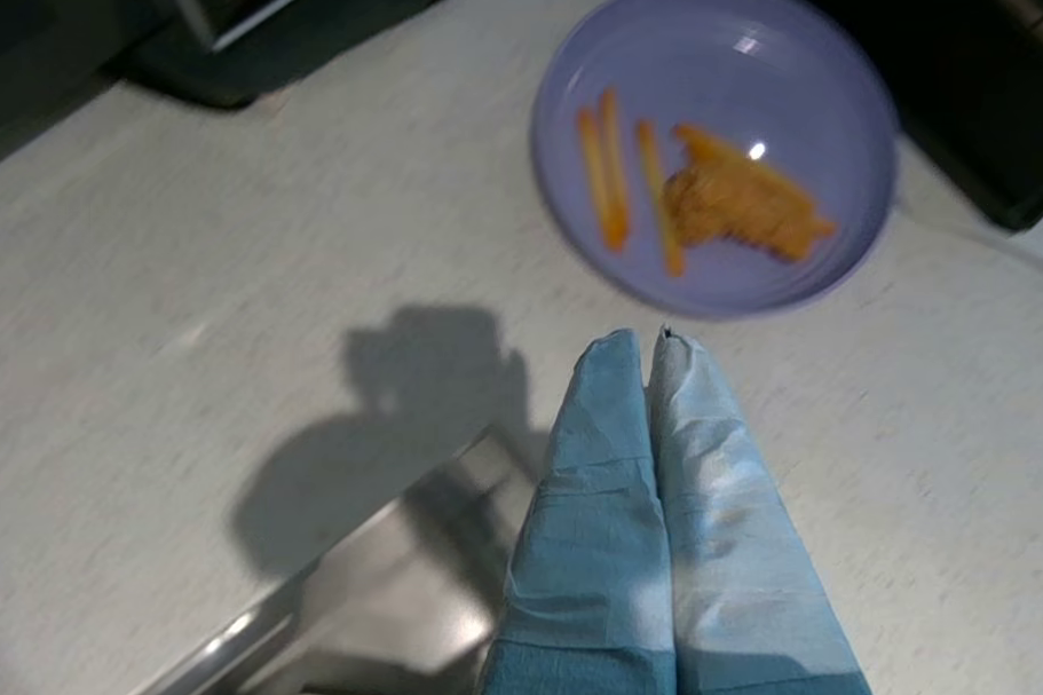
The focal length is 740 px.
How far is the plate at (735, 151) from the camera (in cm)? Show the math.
Real size: about 19.5 cm
Edge pixels: (532, 151), (894, 151)
Size in pixels = 894 - 532 = 362 px
Distance = focal length * real size / size in pixels = 740 * 19.5 / 362 = 39.9 cm
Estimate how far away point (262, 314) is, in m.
0.36
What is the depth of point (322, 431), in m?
0.35
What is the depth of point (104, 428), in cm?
34.5
